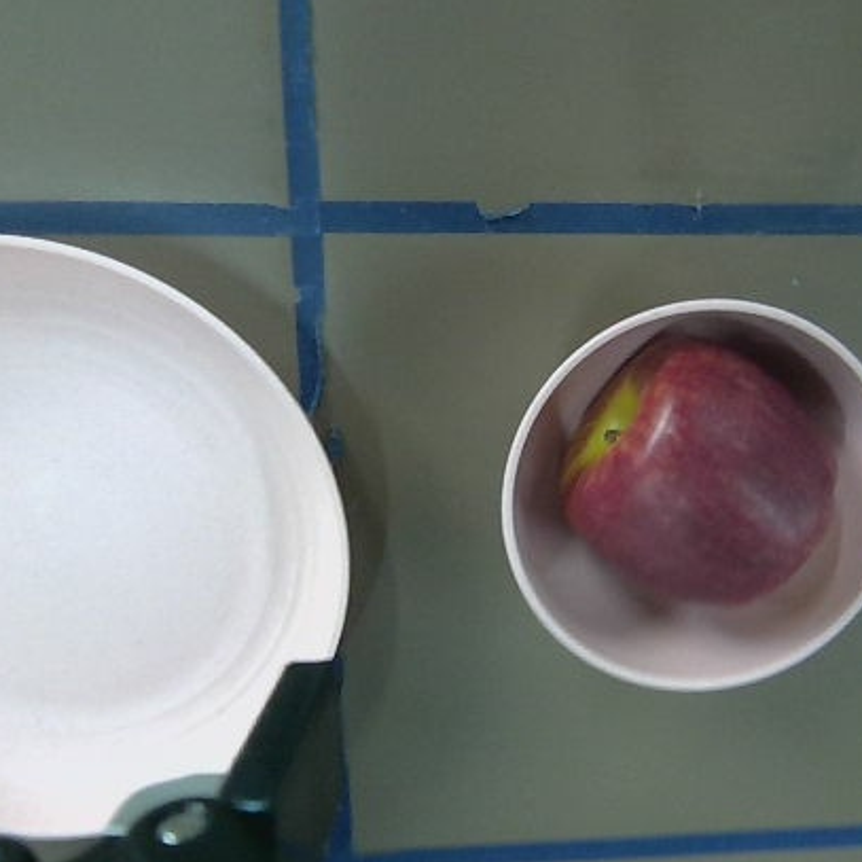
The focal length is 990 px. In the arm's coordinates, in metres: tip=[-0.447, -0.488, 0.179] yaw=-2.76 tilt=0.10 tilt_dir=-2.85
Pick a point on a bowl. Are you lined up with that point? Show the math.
Bowl: at (668, 647)
Spot straight below the gripper: (536, 482)
Offset right in the image ~ 0.041 m
Offset up in the image ~ -0.055 m
Image right, in the arm's axes = (cos(yaw), sin(yaw)) = (cos(-2.76), sin(-2.76)) = (-0.928, -0.372)
Image up, in the arm's axes = (-sin(yaw), cos(yaw)) = (0.372, -0.928)
Move = offset right * image right + offset up * image up = 0.041 * (-0.928, -0.372) + (-0.055) * (0.372, -0.928) = (-0.059, 0.036) m
Target = tip + move = (-0.447, -0.488) + (-0.059, 0.036) = (-0.506, -0.452) m
Length of the move = sqrt((-0.059)**2 + 0.036**2) = 0.069 m
Lined up (within 0.02 m)? 0.069 >= 0.02, so no
